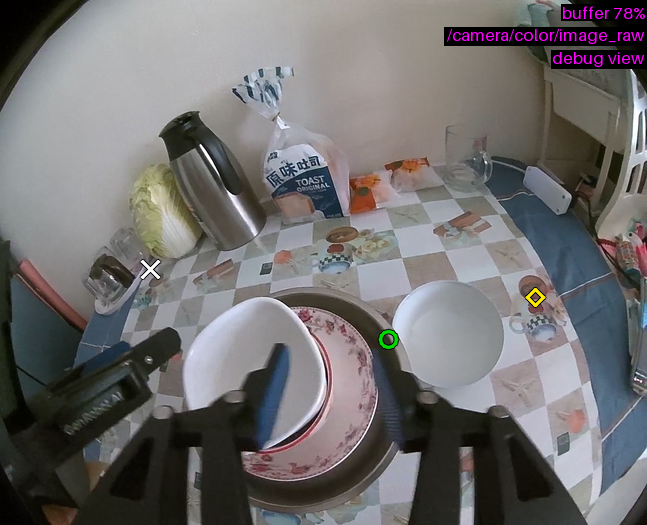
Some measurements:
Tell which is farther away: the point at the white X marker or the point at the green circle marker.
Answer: point at the white X marker
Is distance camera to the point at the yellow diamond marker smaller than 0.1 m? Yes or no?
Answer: No
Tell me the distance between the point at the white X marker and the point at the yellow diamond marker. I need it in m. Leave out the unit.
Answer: 0.775
